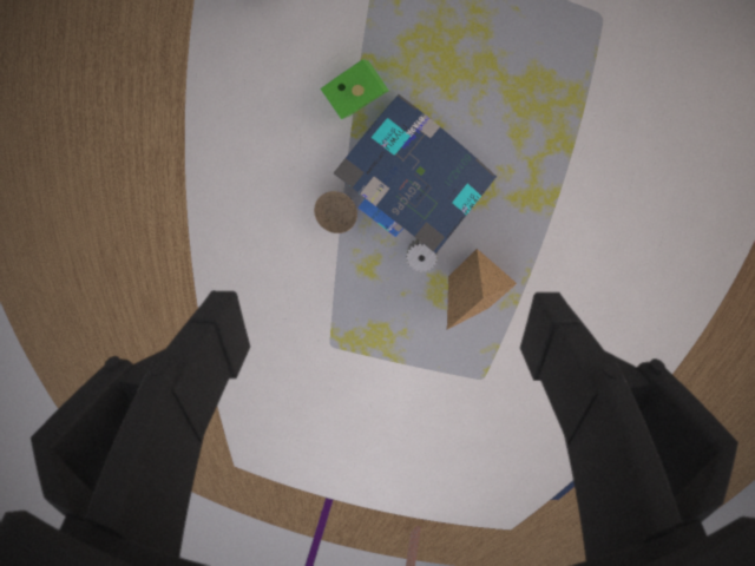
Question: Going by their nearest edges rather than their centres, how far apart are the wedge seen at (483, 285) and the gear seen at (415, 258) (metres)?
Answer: ~0.030 m.

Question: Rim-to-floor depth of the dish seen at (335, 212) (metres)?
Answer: ~0.016 m.

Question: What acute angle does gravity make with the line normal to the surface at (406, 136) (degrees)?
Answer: ~23 degrees.

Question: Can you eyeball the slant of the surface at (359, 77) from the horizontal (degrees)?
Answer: ~0 degrees.

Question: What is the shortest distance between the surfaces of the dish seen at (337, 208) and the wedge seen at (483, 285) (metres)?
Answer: ~0.148 m.

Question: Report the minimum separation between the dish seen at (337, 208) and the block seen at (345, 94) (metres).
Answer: ~0.093 m.

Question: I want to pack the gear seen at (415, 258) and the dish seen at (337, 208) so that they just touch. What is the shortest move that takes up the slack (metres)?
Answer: ~0.076 m.

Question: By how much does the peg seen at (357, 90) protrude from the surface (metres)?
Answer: ~0.006 m.

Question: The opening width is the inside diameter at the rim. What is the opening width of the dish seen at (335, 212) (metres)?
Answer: ~0.057 m.

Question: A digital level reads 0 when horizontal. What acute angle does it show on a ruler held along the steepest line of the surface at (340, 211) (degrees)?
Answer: ~0 degrees.

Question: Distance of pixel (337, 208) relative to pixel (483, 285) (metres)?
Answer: ~0.214 m.

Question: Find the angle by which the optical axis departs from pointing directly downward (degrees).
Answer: ~33 degrees.

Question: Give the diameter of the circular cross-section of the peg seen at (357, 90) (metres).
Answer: ~0.012 m.

